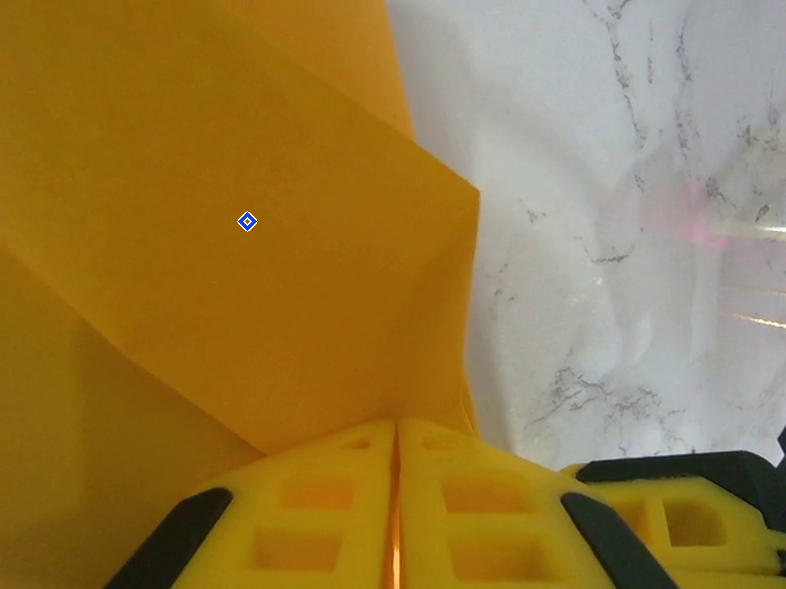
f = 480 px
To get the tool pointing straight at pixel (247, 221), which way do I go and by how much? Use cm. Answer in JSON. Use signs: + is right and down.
{"right_cm": -2.1, "down_cm": -4.9}

